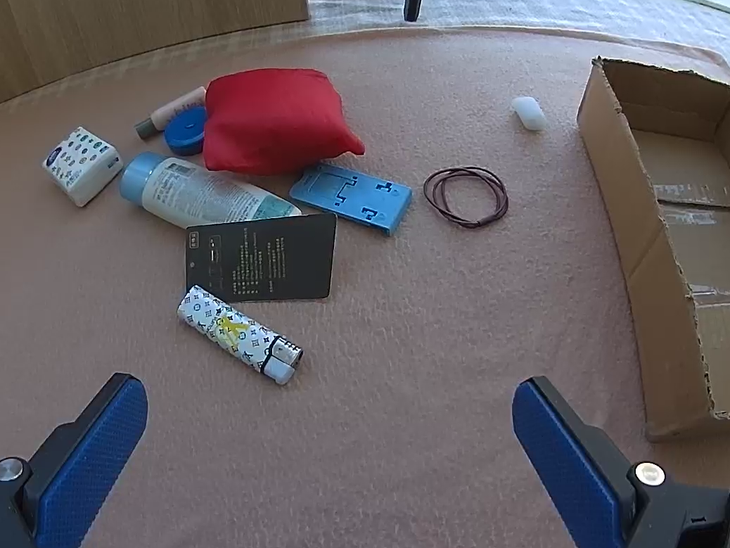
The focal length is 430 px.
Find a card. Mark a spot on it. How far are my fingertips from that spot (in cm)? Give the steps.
Where the fingertips would meet: pixel (332, 371), depth ≈ 12.9 cm
Card: pixel (269, 257), depth ≈ 25.4 cm
Ahead = object depth - fingertip depth = 25.4 - 12.9 = 12.5 cm
Right of the fingertips ≈ -3.6 cm
Down from the fingertips ≈ -3.3 cm
Total distance = √(ahead² + right² + down²) = √(12.5² + (-3.6)² + (-3.3)²) = 13.4 cm
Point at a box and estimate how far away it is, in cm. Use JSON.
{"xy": [683, 191], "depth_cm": 24.6}
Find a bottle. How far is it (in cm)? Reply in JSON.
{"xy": [187, 194], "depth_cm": 27.3}
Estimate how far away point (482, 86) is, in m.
0.333
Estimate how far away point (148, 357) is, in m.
0.243
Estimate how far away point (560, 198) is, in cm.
26.4
